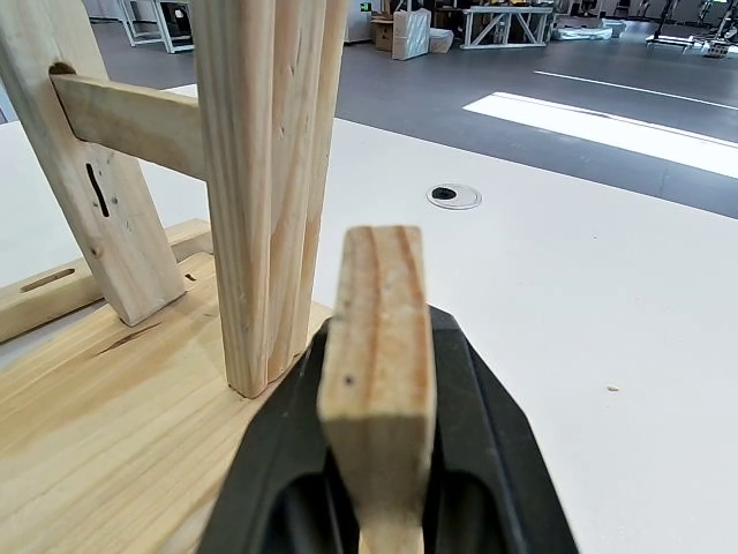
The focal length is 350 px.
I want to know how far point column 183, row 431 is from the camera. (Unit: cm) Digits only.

14.2

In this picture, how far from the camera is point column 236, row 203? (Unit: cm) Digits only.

9.9

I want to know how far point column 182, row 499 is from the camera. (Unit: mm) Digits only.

124

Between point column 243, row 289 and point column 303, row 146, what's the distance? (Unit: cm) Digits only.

5.3

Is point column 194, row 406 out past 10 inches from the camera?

No.

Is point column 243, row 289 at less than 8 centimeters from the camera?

No.

